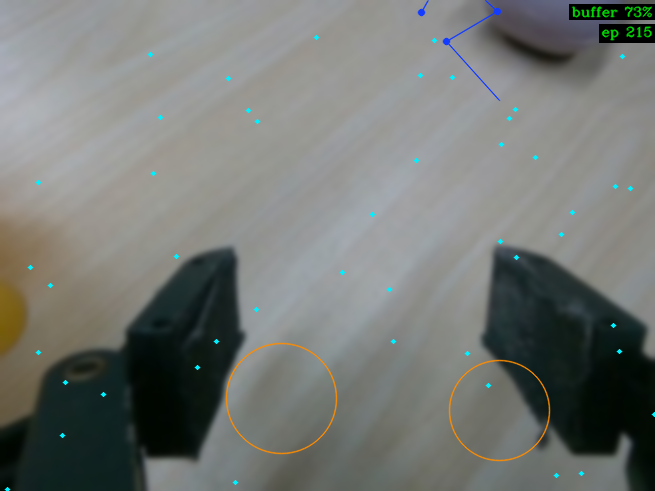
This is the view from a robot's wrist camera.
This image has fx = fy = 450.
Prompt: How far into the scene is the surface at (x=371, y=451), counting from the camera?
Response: 11.3 cm

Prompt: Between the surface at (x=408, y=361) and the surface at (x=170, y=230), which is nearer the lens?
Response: The surface at (x=408, y=361)

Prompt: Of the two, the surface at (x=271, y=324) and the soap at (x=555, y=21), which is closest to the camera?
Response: The surface at (x=271, y=324)

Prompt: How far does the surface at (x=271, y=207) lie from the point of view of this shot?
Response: 15.3 cm

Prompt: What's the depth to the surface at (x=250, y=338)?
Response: 13.0 cm

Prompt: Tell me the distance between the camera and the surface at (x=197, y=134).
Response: 17.1 cm

